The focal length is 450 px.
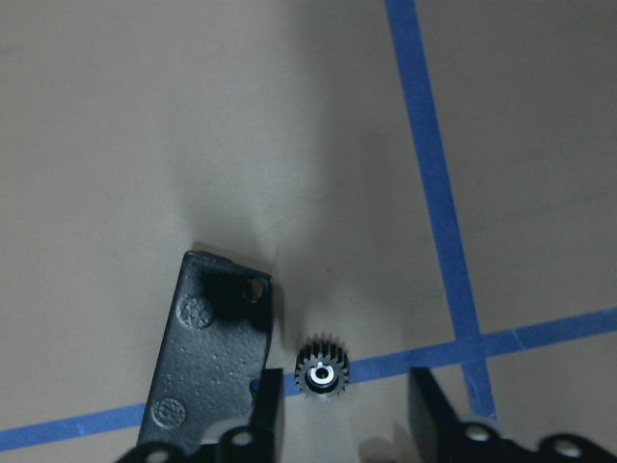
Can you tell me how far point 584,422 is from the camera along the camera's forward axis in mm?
184

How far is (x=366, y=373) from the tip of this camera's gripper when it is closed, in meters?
0.03

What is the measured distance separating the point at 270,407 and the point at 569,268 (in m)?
0.12

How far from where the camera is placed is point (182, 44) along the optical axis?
16.0 centimetres

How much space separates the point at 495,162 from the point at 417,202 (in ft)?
0.10

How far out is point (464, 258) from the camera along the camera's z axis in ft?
0.56

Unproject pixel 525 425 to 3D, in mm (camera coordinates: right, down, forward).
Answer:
(89, 80, 186)

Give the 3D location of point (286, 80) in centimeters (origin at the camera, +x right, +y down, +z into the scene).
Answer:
(-0.9, -5.5, 16.2)

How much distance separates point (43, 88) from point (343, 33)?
0.368ft

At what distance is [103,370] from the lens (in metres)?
0.19

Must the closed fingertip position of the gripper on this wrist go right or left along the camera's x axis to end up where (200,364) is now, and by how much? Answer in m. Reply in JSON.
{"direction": "left", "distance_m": 0.056}

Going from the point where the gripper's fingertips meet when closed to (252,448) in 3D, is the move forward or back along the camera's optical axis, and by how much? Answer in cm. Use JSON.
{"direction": "back", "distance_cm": 5.2}

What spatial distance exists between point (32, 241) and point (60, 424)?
0.267ft

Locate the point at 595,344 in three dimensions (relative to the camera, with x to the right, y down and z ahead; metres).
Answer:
(0.113, 0.044, 0.177)

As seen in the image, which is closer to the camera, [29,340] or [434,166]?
[434,166]

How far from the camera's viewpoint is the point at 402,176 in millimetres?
167

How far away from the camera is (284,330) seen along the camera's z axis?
0.595 ft

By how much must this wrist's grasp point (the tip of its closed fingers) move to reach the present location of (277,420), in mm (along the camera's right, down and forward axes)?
(-22, -2, -28)

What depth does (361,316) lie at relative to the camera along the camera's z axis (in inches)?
7.04

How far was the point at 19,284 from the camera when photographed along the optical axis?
181mm

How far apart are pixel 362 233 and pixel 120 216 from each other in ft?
0.31

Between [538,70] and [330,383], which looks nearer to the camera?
[538,70]

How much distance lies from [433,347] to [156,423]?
11.5 centimetres

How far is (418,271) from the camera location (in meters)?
0.17

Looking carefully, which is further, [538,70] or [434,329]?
[434,329]
